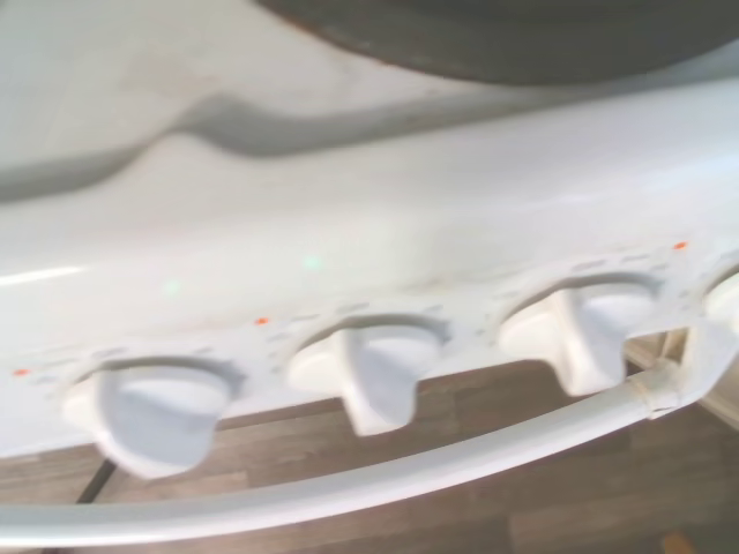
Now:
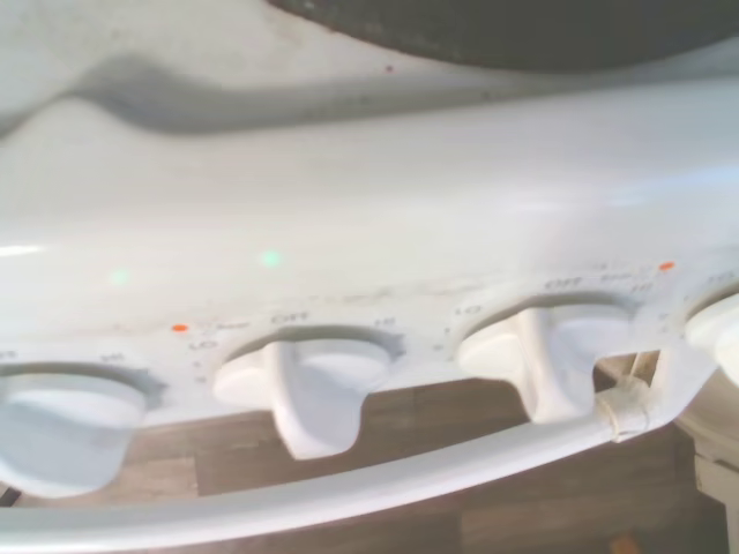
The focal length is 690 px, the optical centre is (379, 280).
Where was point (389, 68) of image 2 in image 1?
[432, 91]
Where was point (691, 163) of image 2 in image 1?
[692, 154]
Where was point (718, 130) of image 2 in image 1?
[714, 125]
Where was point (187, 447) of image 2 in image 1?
[238, 461]
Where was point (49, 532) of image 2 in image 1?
[138, 522]
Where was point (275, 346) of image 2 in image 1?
[341, 333]
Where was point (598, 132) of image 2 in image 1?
[610, 133]
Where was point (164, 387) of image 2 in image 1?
[245, 378]
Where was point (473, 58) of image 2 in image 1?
[500, 78]
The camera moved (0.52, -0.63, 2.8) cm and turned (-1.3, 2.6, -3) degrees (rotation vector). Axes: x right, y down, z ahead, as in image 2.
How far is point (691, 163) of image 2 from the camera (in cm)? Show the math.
Match in image 1: (692, 154)
Lens distortion: small
With the camera's turn undone = (692, 154) rotated by (1.3, -2.6, 3) degrees = (663, 156)
Parallax in x = 663 - 691 = -28 px
Pixels from centre = 663 - 379 = 284 px
Depth = (focal length * move right - pixels from centre * move ahead) / parallax = (690 * 0.52 - 284 * 2.8) / (-28) = (358.8 - 795.2) / (-28) = -436.4 / (-28) = 15.6 cm
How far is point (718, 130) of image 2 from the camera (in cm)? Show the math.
Match in image 1: (714, 125)
Lens distortion: small
With the camera's turn undone = (714, 125) rotated by (1.3, -2.6, 3) degrees = (686, 129)
Parallax in x = 686 - 718 = -32 px
Pixels from centre = 686 - 379 = 307 px
Depth = (focal length * move right - pixels from centre * move ahead) / parallax = (690 * 0.52 - 307 * 2.8) / (-32) = (358.8 - 859.6) / (-32) = -500.8 / (-32) = 15.7 cm
